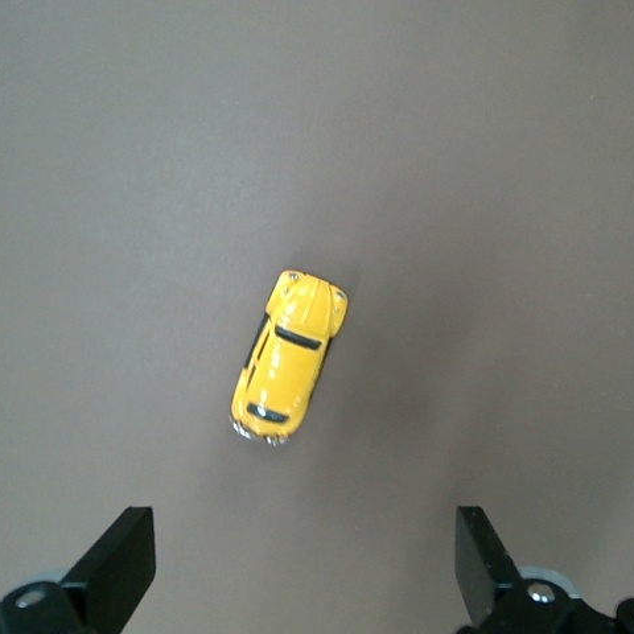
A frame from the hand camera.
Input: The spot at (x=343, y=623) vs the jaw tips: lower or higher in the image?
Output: Lower.
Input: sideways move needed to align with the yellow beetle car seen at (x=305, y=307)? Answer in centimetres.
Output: 1.0 centimetres to the left.
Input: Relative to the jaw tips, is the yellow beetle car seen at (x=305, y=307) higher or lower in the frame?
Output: Higher.
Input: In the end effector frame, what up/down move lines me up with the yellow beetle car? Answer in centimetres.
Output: 5.9 centimetres up.
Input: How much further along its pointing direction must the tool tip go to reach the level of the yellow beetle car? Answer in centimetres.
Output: 15.3 centimetres.
